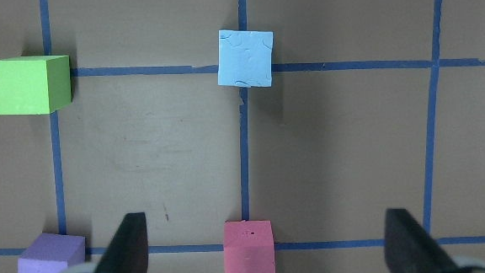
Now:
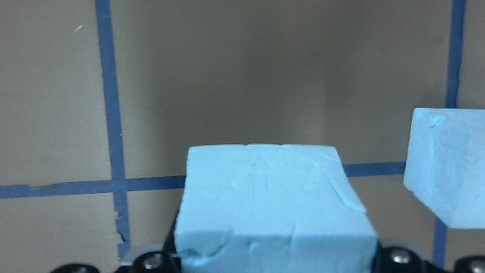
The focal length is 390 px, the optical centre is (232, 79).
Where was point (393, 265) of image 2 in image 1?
on the gripper
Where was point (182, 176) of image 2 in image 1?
[280, 62]
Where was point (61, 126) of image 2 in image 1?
[213, 31]
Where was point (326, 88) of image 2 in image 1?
[364, 11]
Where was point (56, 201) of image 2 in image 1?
[206, 76]
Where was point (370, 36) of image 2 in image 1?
out of view
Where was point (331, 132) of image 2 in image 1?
[366, 38]
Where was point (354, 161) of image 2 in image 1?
[380, 55]
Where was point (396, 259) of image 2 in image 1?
on the gripper
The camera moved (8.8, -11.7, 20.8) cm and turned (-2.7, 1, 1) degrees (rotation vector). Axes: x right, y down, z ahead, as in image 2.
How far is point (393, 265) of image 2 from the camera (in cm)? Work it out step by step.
Match in image 1: it moves with the camera, so can't triangulate
Estimated depth ~ 10.3 cm
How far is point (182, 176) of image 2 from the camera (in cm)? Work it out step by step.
Match in image 1: (280, 62)
Lens distortion: small
Corrected for the turn = (280, 62) rotated by (2.7, -1, -1) degrees = (273, 43)
Parallax in y = 43 - 176 = -133 px
Pixels from centre = 43 - 79 = -36 px
Depth = (focal length * move down - pixels from centre * move ahead) / parallax = (390 * (-11.7) - (-36) * 20.8) / (-133) = (-4563 - (-748.8)) / (-133) = -3814.2 / (-133) = 28.7 cm
